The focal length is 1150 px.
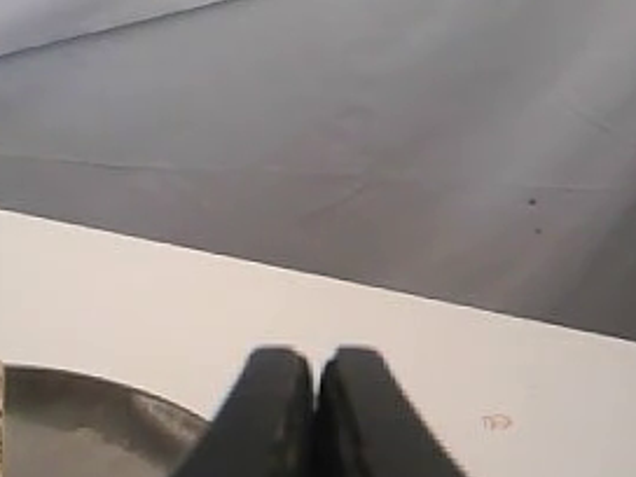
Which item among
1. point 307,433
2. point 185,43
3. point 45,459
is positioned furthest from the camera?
point 185,43

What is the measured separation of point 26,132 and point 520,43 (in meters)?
0.556

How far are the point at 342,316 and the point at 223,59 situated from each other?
0.613 meters

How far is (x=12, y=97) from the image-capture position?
127.8 cm

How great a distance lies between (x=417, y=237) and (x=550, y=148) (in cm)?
17.9

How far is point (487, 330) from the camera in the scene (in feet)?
2.302

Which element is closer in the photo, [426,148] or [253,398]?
[253,398]

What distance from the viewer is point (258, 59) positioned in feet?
4.050

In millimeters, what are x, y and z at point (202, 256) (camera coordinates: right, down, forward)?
(-74, 11, 735)

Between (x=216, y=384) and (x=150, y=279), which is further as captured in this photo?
(x=150, y=279)

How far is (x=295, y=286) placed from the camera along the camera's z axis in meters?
0.717

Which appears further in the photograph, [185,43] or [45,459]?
[185,43]

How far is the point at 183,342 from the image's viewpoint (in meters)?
0.628

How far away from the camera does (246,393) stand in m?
0.104

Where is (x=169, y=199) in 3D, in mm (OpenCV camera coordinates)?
(-170, -44, 1312)

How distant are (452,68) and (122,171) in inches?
15.31

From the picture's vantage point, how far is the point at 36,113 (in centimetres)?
128.3

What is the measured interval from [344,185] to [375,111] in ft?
0.310

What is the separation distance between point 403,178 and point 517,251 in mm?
153

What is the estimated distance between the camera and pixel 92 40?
48.84 inches

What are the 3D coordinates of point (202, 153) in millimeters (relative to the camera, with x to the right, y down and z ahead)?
(-130, -96, 1286)

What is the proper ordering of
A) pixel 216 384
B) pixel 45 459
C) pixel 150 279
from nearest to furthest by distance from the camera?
pixel 45 459 < pixel 216 384 < pixel 150 279

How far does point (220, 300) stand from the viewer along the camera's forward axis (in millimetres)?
683
